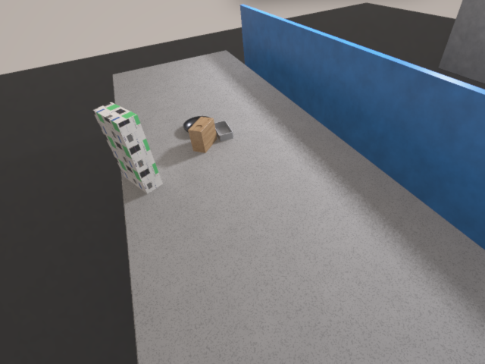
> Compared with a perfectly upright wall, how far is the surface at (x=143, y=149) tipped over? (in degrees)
0°
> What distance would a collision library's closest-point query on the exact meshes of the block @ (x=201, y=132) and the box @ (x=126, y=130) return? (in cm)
15.8 centimetres
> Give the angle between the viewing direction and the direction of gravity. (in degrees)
49°
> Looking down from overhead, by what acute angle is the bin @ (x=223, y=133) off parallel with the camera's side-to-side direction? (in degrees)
70°
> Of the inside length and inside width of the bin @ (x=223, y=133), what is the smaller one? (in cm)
4.3 centimetres
